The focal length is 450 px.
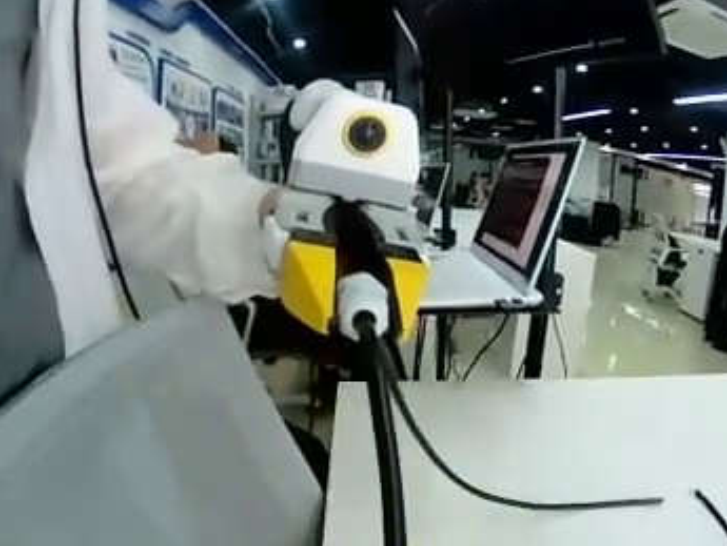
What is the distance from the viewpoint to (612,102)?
4.814 meters

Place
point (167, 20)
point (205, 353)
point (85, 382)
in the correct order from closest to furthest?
point (85, 382) → point (205, 353) → point (167, 20)

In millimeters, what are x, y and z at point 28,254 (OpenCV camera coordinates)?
(-203, -24, 215)

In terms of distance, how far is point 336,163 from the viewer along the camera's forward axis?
260 millimetres

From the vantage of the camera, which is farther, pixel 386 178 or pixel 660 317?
pixel 660 317

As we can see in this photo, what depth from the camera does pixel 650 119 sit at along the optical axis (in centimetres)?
480.4

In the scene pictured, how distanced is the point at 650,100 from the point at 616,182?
4.139 ft

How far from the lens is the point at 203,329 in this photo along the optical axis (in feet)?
1.165

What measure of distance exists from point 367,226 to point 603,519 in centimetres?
37.3

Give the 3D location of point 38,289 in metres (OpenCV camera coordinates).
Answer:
(-0.197, -0.002, 0.219)

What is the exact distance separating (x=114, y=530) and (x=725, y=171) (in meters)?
6.777

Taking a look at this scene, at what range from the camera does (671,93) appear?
4143 millimetres

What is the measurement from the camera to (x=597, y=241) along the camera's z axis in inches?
207.04

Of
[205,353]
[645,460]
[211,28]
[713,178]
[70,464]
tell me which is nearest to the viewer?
[70,464]

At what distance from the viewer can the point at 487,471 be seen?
1.469ft

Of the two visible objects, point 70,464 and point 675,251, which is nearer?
point 70,464

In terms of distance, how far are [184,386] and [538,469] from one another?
38.9 centimetres

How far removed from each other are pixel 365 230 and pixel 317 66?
16.174 feet

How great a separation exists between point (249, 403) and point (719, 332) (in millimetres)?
3781

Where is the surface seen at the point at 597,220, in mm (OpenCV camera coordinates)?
(3012, -815, 5257)

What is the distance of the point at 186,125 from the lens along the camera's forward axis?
2.731 metres

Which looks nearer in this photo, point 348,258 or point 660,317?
point 348,258

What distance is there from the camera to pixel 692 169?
15.144 feet
